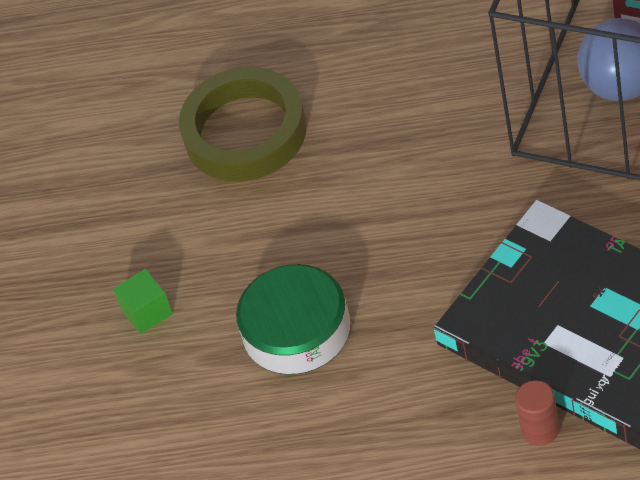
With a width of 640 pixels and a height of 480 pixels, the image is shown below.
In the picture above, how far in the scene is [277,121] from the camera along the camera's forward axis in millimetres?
2056

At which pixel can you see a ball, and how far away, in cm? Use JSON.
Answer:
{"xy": [603, 62], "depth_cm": 196.3}

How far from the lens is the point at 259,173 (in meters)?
2.02

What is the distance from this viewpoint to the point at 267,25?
83.57 inches

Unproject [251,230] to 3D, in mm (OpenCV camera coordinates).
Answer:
(-55, -8, 1991)

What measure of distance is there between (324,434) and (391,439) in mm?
52

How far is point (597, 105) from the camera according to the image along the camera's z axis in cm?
201.0

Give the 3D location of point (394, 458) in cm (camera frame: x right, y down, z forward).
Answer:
(5.5, 16.2, 183.9)

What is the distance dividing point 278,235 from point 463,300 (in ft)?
0.59

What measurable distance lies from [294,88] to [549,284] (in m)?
0.30

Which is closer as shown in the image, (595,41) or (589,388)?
(589,388)

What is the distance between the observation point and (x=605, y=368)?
6.000 ft

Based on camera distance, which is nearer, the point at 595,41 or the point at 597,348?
the point at 597,348

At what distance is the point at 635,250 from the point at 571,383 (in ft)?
0.42

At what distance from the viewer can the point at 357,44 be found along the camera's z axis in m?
2.09

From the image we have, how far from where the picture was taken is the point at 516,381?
1.85 meters

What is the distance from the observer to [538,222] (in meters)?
1.92
